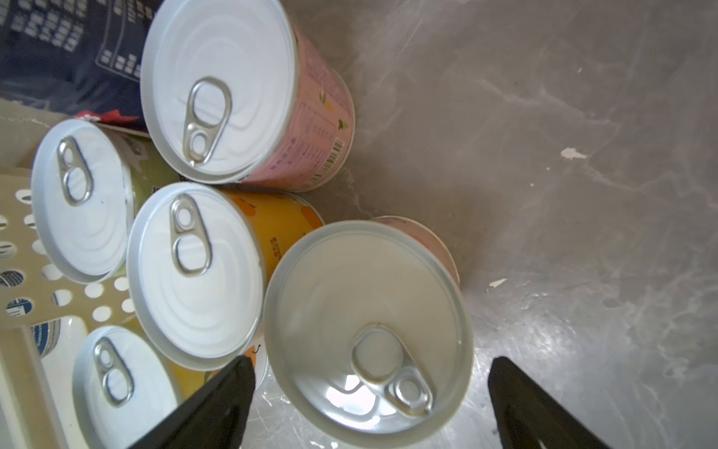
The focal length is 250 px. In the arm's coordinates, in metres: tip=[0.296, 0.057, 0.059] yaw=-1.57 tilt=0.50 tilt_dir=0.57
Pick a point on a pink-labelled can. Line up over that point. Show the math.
Pink-labelled can: at (369, 331)
Where the gripper would land: (368, 370)
Error right in the image ≈ 0.002 m
Error up in the image ≈ 0.017 m
Image right, in the arm's axes = (cos(yaw), sin(yaw)) = (cos(-1.57), sin(-1.57)) = (0.001, -1.000)
Image up, in the arm's axes = (-sin(yaw), cos(yaw)) = (1.000, 0.001)
Move = error right · image right + error up · image up = 0.002 · (0.001, -1.000) + 0.017 · (1.000, 0.001) = (0.017, -0.002) m
New position = tip + move = (0.296, 0.057) + (0.017, -0.002) = (0.313, 0.055) m
Distance to move = √(0.017² + (-0.002)²) = 0.017 m
Lined up before the move (within 0.02 m)? 0.017 < 0.02, so yes
